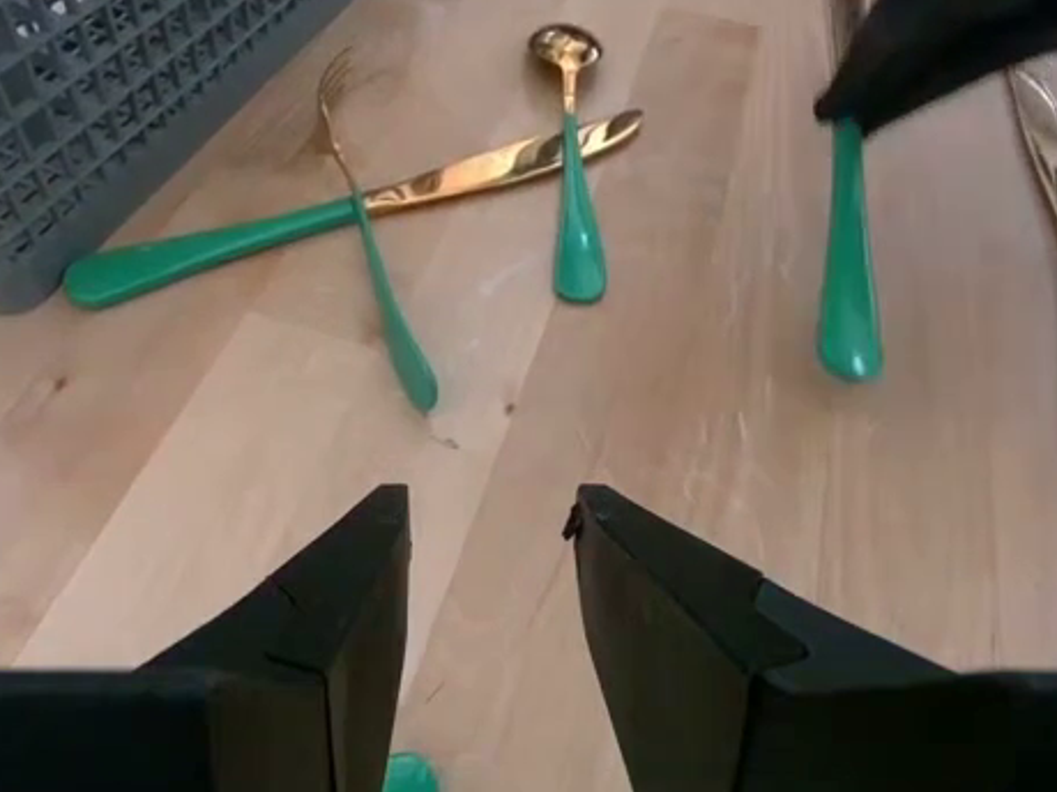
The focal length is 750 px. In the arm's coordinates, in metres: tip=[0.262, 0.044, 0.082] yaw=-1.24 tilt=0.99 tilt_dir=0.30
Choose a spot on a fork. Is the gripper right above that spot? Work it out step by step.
Fork: pixel (408, 360)
Where the gripper would land: (459, 684)
Error right in the picture: about -0.014 m
Error up in the picture: about 0.095 m
Picture right, in the arm's axes = (cos(yaw), sin(yaw)) = (cos(-1.24), sin(-1.24)) = (0.325, -0.946)
Picture up, in the arm's axes = (-sin(yaw), cos(yaw)) = (0.946, 0.325)
Move = error right * picture right + error up * picture up = -0.014 * (0.325, -0.946) + 0.095 * (0.946, 0.325) = (0.085, 0.044) m
Goal = tip + move = (0.262, 0.044) + (0.085, 0.044) = (0.347, 0.088) m
Distance to move = sqrt(0.085^2 + 0.044^2) = 0.096 m
Lined up (within 0.02 m)? 0.096 >= 0.02, so no
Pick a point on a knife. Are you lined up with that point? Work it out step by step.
Knife: pixel (111, 277)
Where the gripper would land: (459, 684)
Error right in the picture: about -0.114 m
Error up in the picture: about 0.130 m
Picture right, in the arm's axes = (cos(yaw), sin(yaw)) = (cos(-1.24), sin(-1.24)) = (0.325, -0.946)
Picture up, in the arm's axes = (-sin(yaw), cos(yaw)) = (0.946, 0.325)
Move = error right * picture right + error up * picture up = -0.114 * (0.325, -0.946) + 0.130 * (0.946, 0.325) = (0.086, 0.150) m
Goal = tip + move = (0.262, 0.044) + (0.086, 0.150) = (0.348, 0.194) m
Distance to move = sqrt(0.086^2 + 0.150^2) = 0.173 m
Lined up (within 0.02 m)? 0.173 >= 0.02, so no
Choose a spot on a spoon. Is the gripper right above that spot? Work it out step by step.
Spoon: pixel (560, 42)
Where the gripper would land: (459, 684)
Error right in the picture: about 0.050 m
Error up in the picture: about 0.269 m
Picture right, in the arm's axes = (cos(yaw), sin(yaw)) = (cos(-1.24), sin(-1.24)) = (0.325, -0.946)
Picture up, in the arm's axes = (-sin(yaw), cos(yaw)) = (0.946, 0.325)
Move = error right * picture right + error up * picture up = 0.050 * (0.325, -0.946) + 0.269 * (0.946, 0.325) = (0.271, 0.040) m
Goal = tip + move = (0.262, 0.044) + (0.271, 0.040) = (0.533, 0.084) m
Distance to move = sqrt(0.271^2 + 0.040^2) = 0.274 m
Lined up (within 0.02 m)? 0.274 >= 0.02, so no
